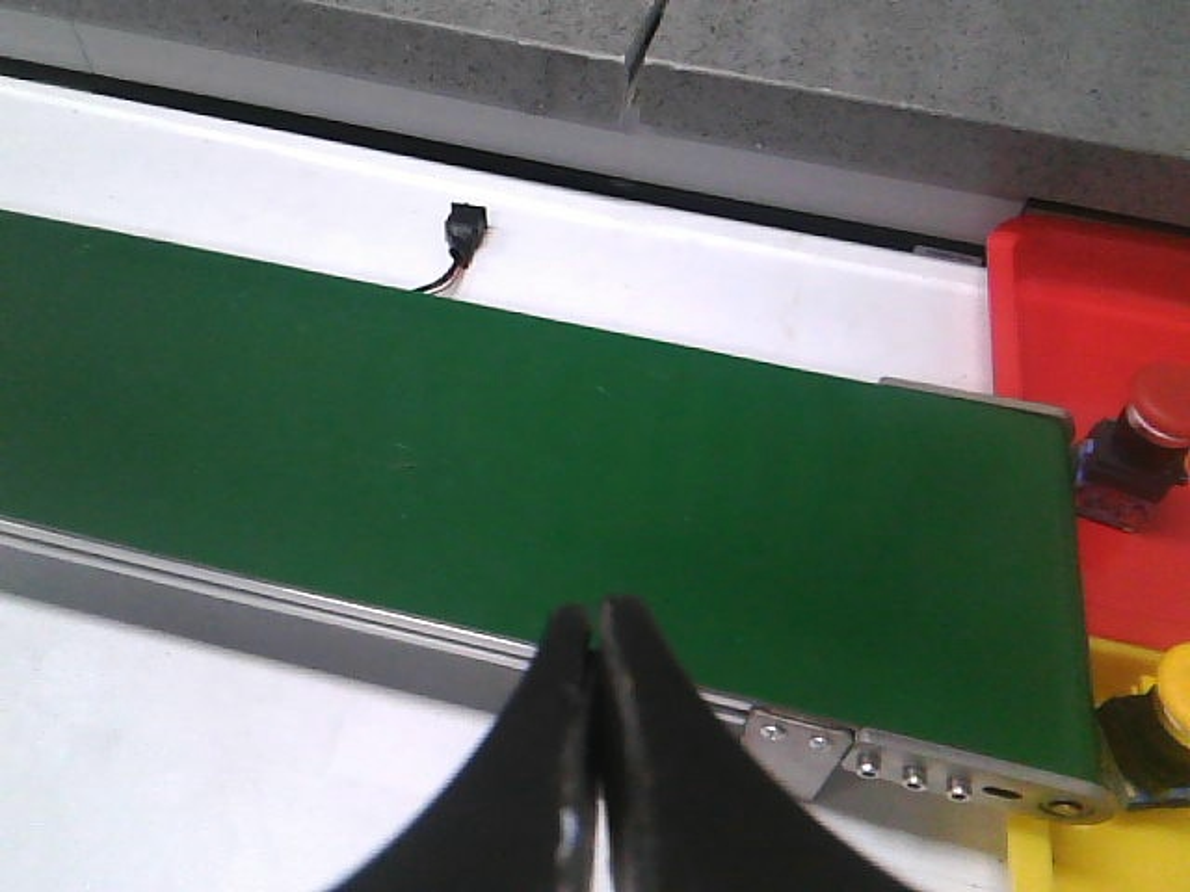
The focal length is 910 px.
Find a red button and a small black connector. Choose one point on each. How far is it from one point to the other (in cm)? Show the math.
Red button: at (1163, 381), depth ~ 36.5 cm
Small black connector: at (469, 218), depth ~ 50.3 cm
Offset across the image ~ 31.1 cm
Depth offset = 50.3 - 36.5 = 13.8 cm
Distance = sqrt(offset across the image**2 + depth offset**2) = sqrt(31.1**2 + 13.8**2) = 34.0 cm
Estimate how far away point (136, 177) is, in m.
0.53
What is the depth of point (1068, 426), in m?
0.36
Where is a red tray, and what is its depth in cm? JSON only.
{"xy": [1088, 298], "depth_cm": 49.1}
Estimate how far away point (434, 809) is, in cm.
7.1
